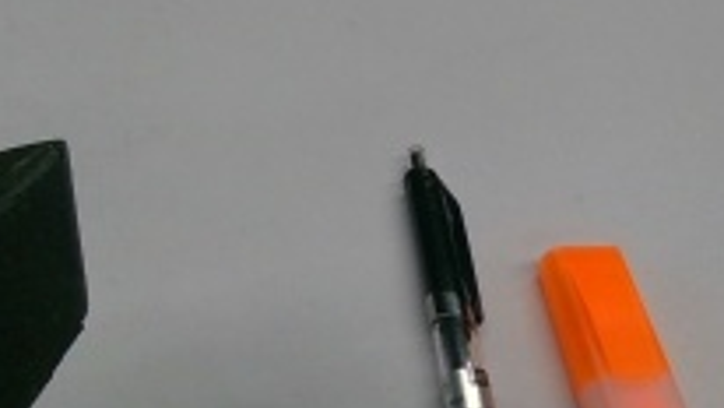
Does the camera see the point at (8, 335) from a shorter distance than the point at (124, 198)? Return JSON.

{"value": true}

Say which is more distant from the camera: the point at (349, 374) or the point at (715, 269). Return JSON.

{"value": "point at (715, 269)"}

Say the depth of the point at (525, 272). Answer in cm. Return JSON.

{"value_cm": 22}

